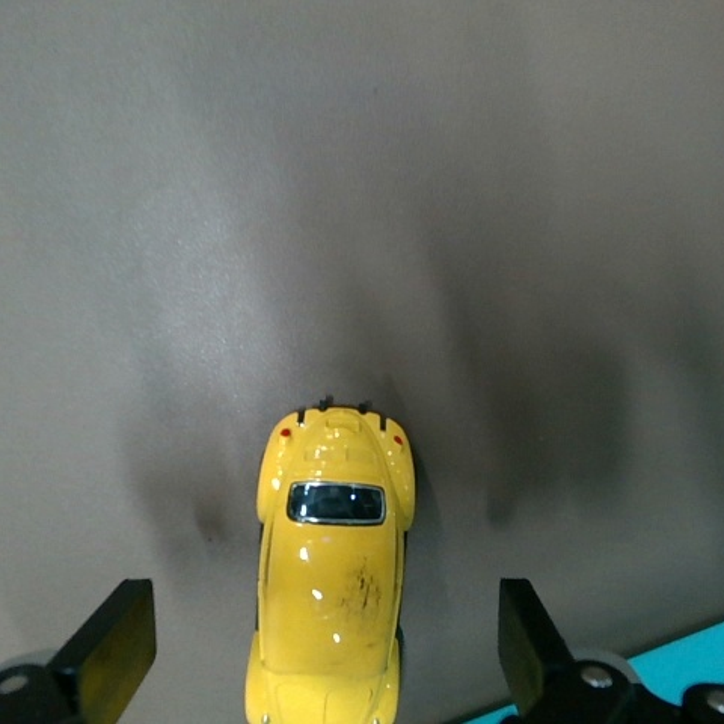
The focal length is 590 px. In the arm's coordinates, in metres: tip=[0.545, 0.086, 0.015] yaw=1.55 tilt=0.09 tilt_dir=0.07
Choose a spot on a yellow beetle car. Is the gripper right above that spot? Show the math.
Yellow beetle car: at (335, 489)
Where the gripper would land: (328, 589)
Error right in the image ~ 0.003 m
Error up in the image ~ 0.033 m
Image right, in the arm's axes = (cos(yaw), sin(yaw)) = (cos(1.55), sin(1.55)) = (0.021, 1.000)
Image up, in the arm's axes = (-sin(yaw), cos(yaw)) = (-1.000, 0.021)
Move = error right * image right + error up * image up = 0.003 * (0.021, 1.000) + 0.033 * (-1.000, 0.021) = (-0.033, 0.004) m
New position = tip + move = (0.545, 0.086) + (-0.033, 0.004) = (0.512, 0.090) m
Distance to move = sqrt((-0.033)**2 + 0.004**2) = 0.033 m
Lined up (within 0.02 m)? 0.033 >= 0.02, so no
